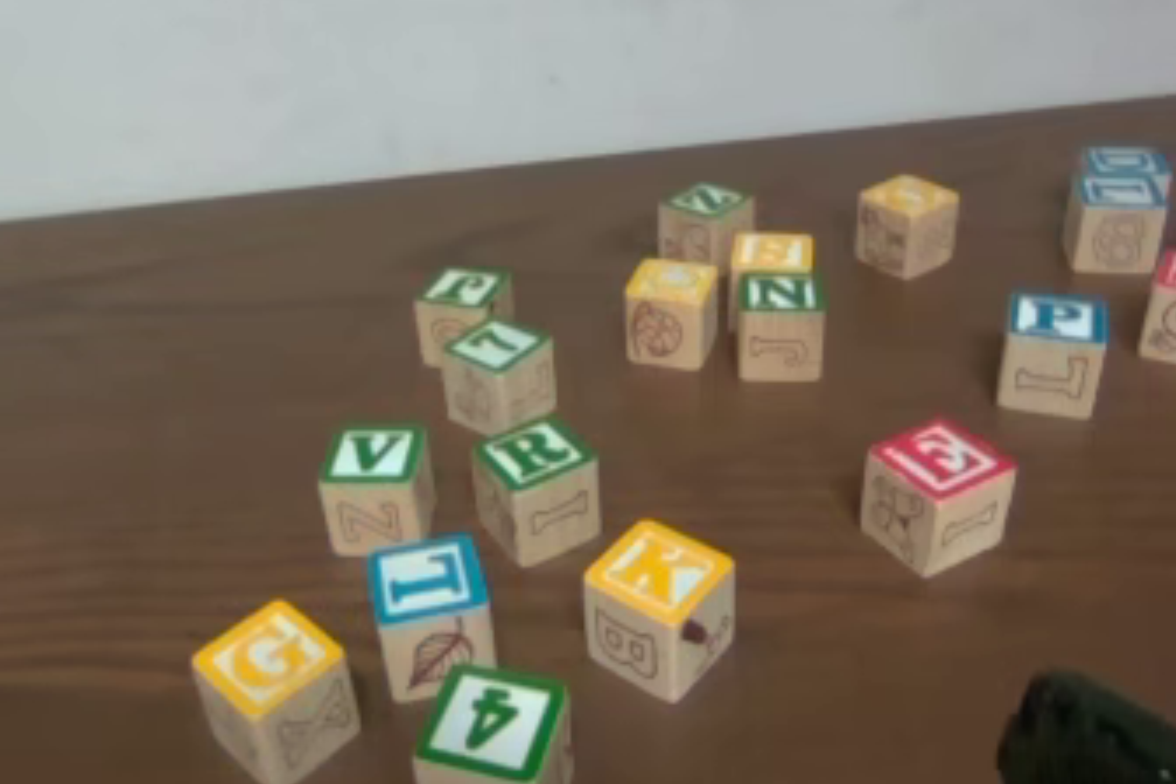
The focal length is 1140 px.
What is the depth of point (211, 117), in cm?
60.5
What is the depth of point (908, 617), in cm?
31.6
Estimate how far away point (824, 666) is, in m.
0.305
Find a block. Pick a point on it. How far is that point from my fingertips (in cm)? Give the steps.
Where the fingertips would meet: at (434, 739), depth ≈ 9.5 cm
Block: at (271, 670), depth ≈ 28.6 cm
Ahead = object depth − fingertip depth = 28.6 − 9.5 = 19.1 cm
Right of the fingertips ≈ -4.3 cm
Down from the fingertips ≈ 5.0 cm
Distance = √(ahead² + right² + down²) = √(19.1² + (-4.3)² + 5.0²) = 20.2 cm
